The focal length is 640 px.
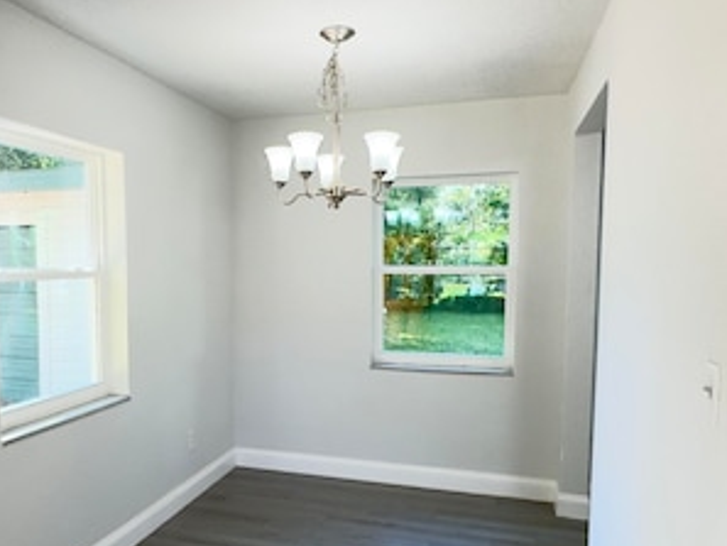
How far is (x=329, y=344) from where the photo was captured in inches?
172

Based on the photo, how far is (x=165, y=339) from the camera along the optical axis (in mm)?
3533

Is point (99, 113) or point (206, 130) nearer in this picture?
point (99, 113)

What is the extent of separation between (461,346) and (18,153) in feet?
9.66

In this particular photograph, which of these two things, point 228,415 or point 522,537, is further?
point 228,415

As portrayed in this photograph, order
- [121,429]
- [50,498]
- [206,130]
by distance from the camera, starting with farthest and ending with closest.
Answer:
[206,130], [121,429], [50,498]

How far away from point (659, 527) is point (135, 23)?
2551mm

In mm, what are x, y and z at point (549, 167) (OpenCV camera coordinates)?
(1072, -618, 4114)

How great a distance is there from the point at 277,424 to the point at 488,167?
223cm

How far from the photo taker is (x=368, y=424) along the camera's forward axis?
14.2 ft

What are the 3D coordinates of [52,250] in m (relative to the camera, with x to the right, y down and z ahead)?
(-1.48, -0.10, 2.83)

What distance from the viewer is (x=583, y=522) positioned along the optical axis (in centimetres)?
384

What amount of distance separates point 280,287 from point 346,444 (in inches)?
46.6

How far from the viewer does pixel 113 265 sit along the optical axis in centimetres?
315

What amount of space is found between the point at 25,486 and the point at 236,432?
2.20m

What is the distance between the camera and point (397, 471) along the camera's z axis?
430 cm

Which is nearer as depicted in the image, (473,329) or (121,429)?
(121,429)

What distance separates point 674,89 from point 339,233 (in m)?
2.81

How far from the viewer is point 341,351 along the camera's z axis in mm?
4369

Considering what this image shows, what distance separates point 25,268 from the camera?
2602 mm

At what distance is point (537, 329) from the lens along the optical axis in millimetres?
4149

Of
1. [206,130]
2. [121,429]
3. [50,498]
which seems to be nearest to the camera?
[50,498]

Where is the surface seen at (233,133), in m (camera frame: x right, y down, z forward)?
(-0.94, -0.97, 4.43)
